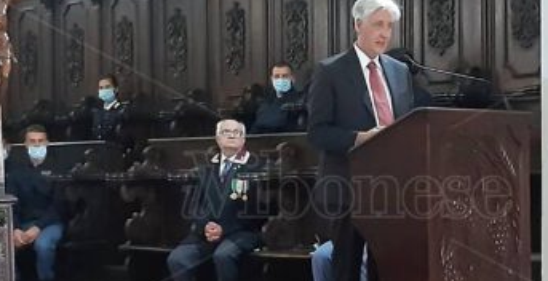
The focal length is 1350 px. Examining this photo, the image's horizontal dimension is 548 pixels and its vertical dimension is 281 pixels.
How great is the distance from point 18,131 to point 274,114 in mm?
3859

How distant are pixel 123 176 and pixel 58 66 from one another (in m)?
3.25

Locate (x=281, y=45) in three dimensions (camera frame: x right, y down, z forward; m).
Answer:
(0.06, -0.72, 10.36)

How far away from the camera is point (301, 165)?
8369 mm

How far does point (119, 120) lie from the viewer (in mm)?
10846

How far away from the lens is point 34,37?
12655 mm

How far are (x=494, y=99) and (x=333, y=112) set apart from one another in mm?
3527

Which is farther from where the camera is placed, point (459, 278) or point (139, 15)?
point (139, 15)

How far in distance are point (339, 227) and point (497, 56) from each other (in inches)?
157

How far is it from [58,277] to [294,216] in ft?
7.87

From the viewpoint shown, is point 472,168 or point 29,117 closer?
point 472,168

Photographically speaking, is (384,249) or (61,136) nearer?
(384,249)

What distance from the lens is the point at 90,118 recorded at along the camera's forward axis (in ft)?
38.3

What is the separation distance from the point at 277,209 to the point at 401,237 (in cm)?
407

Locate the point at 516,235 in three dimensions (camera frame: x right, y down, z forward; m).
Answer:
(0.88, 0.34, 4.87)

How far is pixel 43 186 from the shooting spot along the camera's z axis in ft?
32.9

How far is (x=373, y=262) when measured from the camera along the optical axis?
16.3ft

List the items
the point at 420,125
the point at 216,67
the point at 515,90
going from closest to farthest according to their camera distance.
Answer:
the point at 420,125 < the point at 515,90 < the point at 216,67

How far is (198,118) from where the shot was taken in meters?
10.9

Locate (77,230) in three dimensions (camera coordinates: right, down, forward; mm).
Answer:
(-1435, 661, 9965)

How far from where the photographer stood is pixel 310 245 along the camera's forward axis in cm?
832

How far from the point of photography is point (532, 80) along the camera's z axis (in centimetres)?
853

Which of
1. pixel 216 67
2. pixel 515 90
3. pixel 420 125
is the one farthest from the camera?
pixel 216 67
